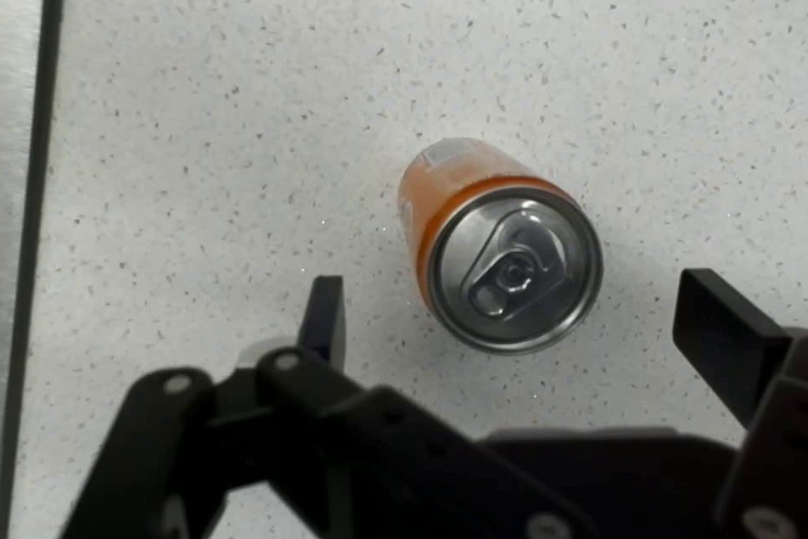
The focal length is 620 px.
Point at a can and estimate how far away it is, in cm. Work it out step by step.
Pixel: (500, 234)
Edges: (440, 321), (541, 177)
Size in pixels = sqrt((541 - 440)^2 + (321 - 177)^2) = 176 px
Real size ≈ 5.2 cm
Distance = focal length * real size / size in pixels = 620 * 5.2 / 176 = 18.3 cm
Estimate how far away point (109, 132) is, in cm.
26.8
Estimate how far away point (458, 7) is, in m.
0.262
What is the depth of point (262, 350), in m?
0.297
